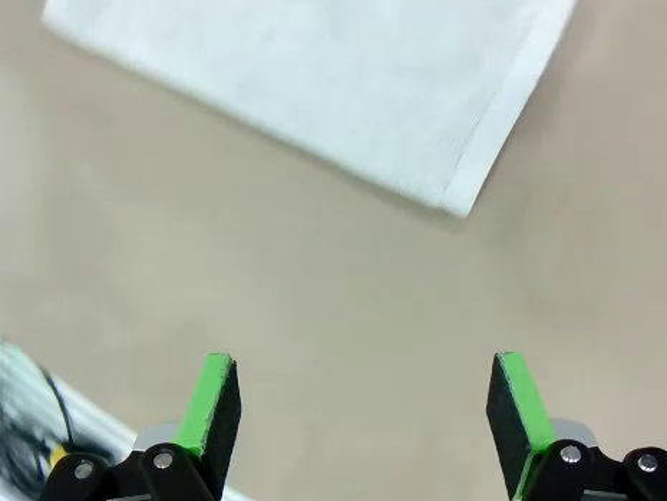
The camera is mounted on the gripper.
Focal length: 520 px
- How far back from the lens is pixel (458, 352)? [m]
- Pixel (458, 352) sits about 0.346 m away.
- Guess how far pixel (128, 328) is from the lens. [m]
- Looks like 0.401 m.
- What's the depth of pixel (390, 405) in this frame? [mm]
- About 367 mm from the camera.
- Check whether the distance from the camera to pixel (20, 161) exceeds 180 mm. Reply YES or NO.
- YES.
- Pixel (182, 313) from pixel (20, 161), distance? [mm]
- I get 197 mm.
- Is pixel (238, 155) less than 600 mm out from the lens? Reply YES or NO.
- YES.
